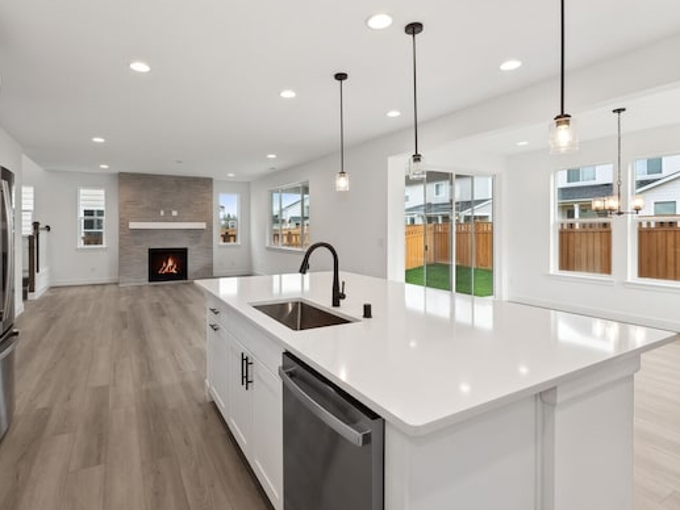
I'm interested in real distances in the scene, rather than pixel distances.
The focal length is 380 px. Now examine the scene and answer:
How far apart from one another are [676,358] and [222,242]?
9393 mm

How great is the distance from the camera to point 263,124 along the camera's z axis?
4.89 m

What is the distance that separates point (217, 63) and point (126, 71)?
841mm

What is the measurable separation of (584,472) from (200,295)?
7.01 m

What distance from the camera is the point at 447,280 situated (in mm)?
6788

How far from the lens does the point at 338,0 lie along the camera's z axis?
2169 millimetres

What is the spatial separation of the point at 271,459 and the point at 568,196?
253 inches

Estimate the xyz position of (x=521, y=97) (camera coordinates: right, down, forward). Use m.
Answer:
(1.77, -1.55, 3.75)

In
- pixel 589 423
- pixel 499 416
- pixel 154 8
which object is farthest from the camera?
pixel 154 8

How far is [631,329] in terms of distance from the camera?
5.65 ft

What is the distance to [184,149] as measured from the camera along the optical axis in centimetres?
627

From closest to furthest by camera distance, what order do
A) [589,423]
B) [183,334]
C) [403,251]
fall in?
[589,423], [183,334], [403,251]

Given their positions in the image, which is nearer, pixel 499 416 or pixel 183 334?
pixel 499 416

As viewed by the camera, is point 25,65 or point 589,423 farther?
point 25,65

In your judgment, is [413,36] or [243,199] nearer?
[413,36]

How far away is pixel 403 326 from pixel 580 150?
225 inches

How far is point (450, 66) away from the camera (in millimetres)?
3184

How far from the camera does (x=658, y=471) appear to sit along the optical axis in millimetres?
2230

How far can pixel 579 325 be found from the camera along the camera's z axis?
178cm

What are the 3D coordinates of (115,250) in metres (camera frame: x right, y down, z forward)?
(-5.48, -0.13, 8.93)

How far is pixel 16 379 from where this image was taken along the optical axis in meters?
3.24

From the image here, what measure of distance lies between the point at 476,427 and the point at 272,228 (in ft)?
29.8

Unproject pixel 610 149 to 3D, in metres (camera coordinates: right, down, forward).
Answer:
(3.92, -1.56, 5.67)
